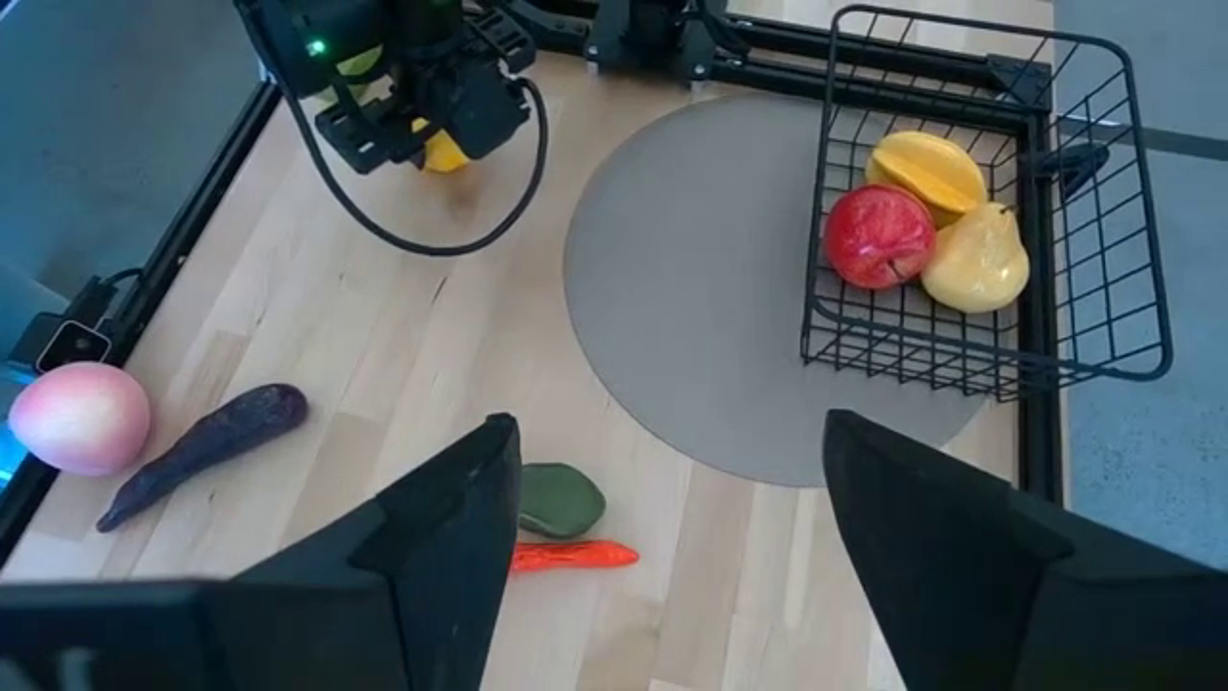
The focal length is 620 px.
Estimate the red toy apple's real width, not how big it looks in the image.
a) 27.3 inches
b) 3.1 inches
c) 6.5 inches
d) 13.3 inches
b
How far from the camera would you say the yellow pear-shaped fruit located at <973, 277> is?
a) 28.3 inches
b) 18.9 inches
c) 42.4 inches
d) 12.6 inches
b
